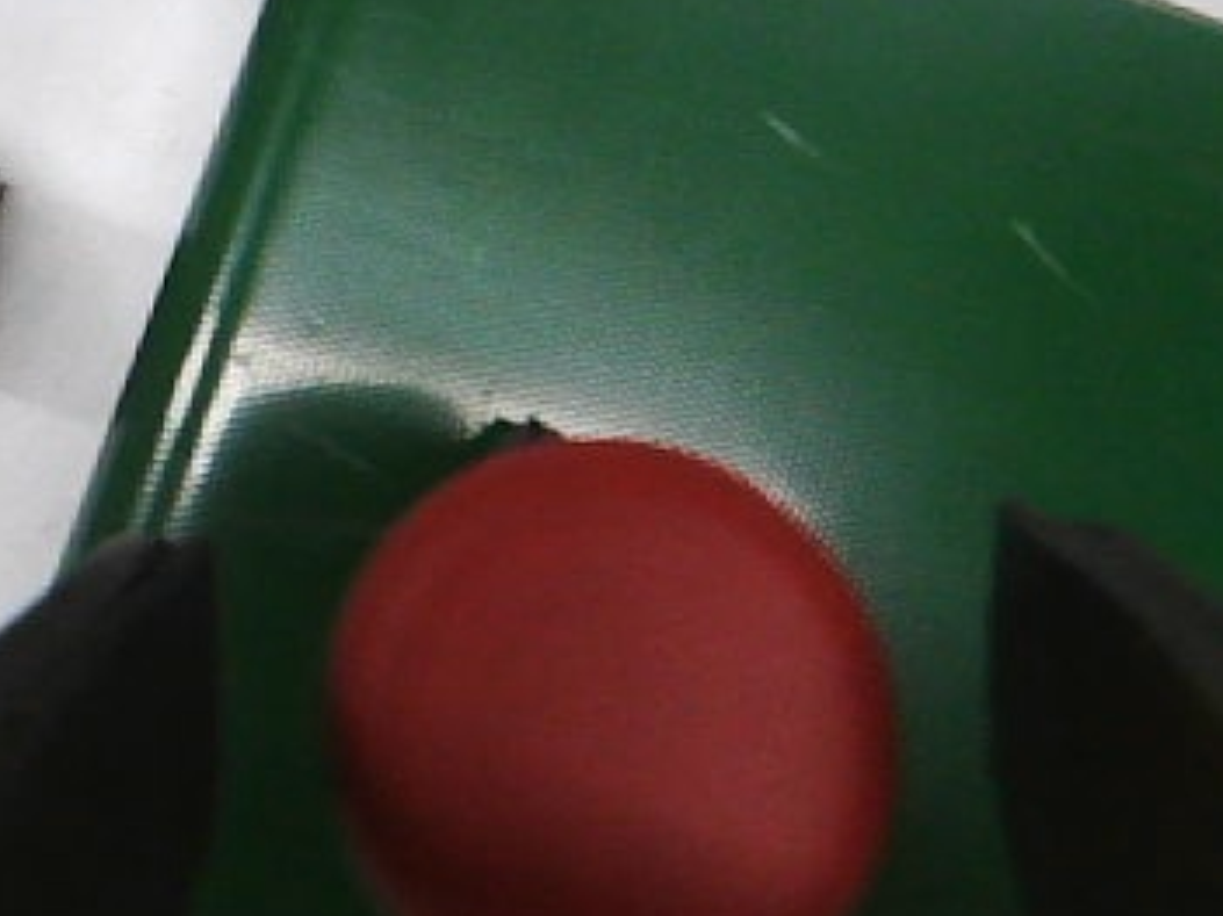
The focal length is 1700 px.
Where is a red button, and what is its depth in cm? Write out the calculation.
Pixel: (611, 698)
Edge pixels: (336, 736), (893, 736)
Size in the image = 893 − 336 = 557 px
Actual size ≈ 3.7 cm
Distance = focal length × actual size / size in the image = 1700 × 3.7 / 557 = 11.3 cm
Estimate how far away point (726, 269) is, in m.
0.196
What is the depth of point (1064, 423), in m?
0.200
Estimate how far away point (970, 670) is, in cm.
19.4
